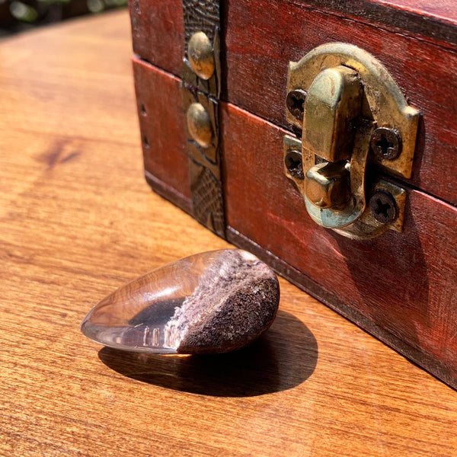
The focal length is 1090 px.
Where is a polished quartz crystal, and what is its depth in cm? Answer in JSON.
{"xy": [189, 307], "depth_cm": 20.3}
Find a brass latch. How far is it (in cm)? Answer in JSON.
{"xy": [348, 140], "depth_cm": 19.9}
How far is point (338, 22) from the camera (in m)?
0.197
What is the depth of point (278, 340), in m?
0.216
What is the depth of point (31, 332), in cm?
21.9
